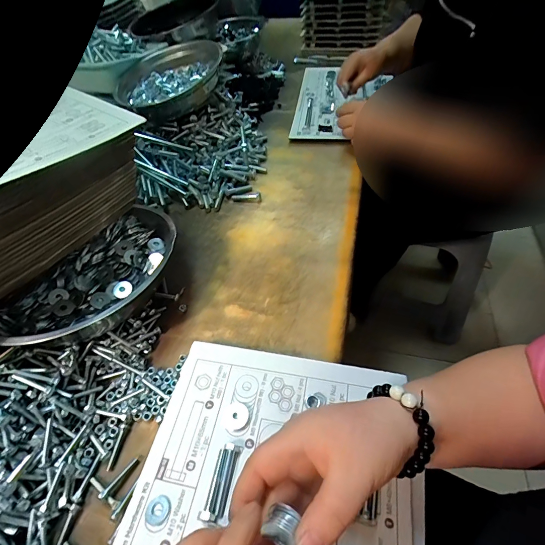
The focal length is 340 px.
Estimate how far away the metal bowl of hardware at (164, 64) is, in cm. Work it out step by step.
Endpoints: (116, 101), (223, 52)
Real span ~ 23.1 cm
Apparent span = sqrt((223 - 116)**2 + (101 - 52)**2) = 118 px
Distance = focal length * real span / apparent span = 340 * 23.1 / 118 = 66.6 cm
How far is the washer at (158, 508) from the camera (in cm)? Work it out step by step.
Endpoints: (158, 495), (158, 526)
Real span ~ 2.6 cm
Apparent span = 526 - 495 = 31 px
Distance = focal length * real span / apparent span = 340 * 2.6 / 31 = 28.5 cm
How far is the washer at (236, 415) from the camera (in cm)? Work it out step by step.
Endpoints: (236, 401), (236, 432)
Real span ~ 3.1 cm
Apparent span = 432 - 401 = 31 px
Distance = focal length * real span / apparent span = 340 * 3.1 / 31 = 34.0 cm
